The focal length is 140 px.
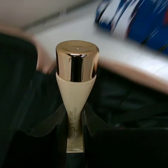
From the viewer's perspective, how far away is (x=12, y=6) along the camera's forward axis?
1.455 ft

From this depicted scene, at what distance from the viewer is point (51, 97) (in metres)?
0.36

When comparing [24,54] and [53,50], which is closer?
[24,54]

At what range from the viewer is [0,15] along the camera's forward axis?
0.47 m

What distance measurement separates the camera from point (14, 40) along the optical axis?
394 mm

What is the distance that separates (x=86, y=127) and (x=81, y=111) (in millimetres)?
31

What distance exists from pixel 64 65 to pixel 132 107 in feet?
0.92

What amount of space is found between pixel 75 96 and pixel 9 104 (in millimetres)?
342

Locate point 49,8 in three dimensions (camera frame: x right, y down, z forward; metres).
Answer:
(-0.119, -0.261, 0.477)

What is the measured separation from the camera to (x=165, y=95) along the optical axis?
27.7 centimetres

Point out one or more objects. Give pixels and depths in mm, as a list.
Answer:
- gold cap [77,63]: 84 mm

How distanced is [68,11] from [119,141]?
20.52 inches

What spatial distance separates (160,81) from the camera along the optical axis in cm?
26.7

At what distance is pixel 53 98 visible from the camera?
360mm

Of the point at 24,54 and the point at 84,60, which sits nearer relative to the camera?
the point at 84,60

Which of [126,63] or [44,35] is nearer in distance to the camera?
[126,63]

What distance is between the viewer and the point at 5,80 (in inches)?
15.52

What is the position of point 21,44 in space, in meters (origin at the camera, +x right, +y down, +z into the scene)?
(-0.175, -0.112, 0.383)
